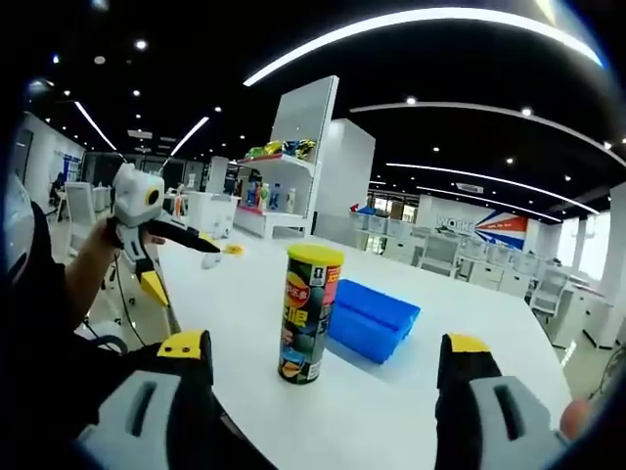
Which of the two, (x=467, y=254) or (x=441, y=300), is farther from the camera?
(x=467, y=254)

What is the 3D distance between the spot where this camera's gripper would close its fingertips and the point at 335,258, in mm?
103

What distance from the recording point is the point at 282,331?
249 mm

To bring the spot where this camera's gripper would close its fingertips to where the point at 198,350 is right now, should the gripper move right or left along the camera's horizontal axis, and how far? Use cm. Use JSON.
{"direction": "left", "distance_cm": 7.0}

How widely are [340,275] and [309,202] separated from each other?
762mm

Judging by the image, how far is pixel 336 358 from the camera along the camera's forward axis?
0.329 metres

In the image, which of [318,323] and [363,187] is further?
[363,187]

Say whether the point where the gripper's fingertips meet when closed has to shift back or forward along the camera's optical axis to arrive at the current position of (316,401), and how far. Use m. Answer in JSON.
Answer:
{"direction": "forward", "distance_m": 0.095}

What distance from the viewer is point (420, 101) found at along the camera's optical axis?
2.231 meters

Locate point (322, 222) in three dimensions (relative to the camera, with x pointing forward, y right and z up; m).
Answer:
(3.112, -0.015, 0.200)

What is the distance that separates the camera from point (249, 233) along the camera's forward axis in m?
1.308

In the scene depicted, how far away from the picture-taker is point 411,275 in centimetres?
95.8

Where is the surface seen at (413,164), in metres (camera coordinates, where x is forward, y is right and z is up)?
(4.938, 2.413, 1.905)

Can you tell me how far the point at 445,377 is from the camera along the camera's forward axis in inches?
2.41

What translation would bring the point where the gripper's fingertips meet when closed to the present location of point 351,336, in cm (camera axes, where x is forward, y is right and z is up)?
(23.1, 4.3, -13.6)

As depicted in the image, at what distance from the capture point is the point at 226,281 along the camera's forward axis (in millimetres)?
556

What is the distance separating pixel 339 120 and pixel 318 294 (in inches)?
134.96

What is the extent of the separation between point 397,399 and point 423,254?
2.399 m

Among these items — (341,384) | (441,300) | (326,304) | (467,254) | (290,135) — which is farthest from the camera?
(467,254)

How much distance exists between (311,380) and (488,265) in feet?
7.961

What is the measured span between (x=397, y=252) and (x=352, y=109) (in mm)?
2440

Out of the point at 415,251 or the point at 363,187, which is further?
the point at 363,187

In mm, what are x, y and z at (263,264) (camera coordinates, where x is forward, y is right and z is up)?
(768, -230, -111)

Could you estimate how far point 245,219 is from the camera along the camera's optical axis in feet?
4.494

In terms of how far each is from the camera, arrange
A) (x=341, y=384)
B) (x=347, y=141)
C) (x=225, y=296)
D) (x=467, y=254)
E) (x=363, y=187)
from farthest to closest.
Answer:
(x=363, y=187)
(x=347, y=141)
(x=467, y=254)
(x=225, y=296)
(x=341, y=384)

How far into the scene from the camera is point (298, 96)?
1.551 m

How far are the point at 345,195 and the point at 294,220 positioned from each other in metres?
2.147
